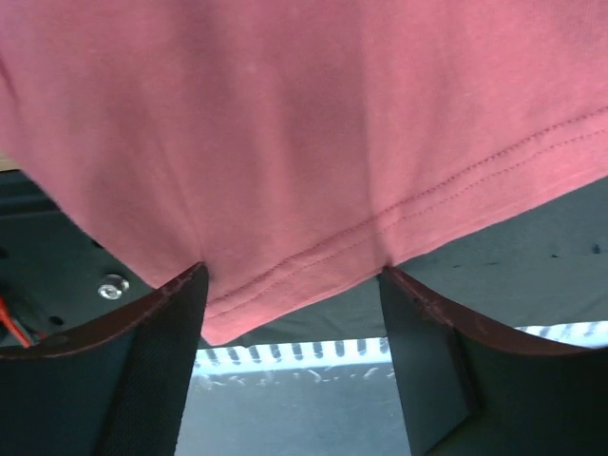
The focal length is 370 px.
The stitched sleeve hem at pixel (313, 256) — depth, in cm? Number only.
14.6
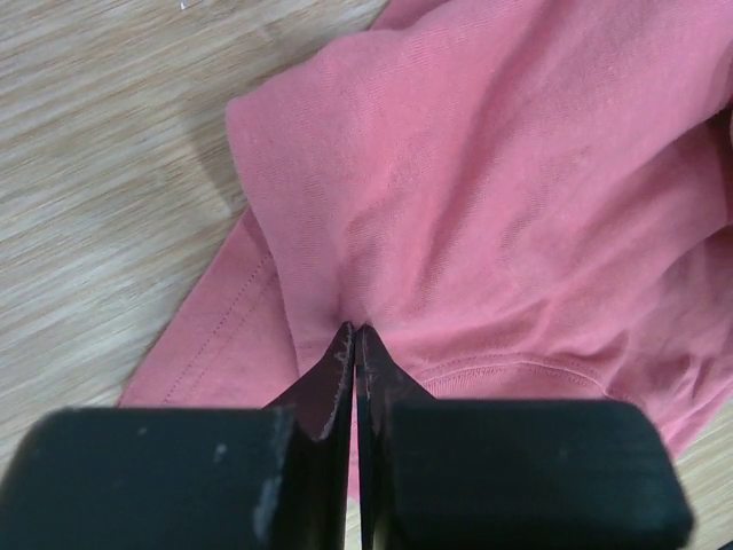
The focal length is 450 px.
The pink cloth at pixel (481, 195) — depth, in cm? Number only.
14.5
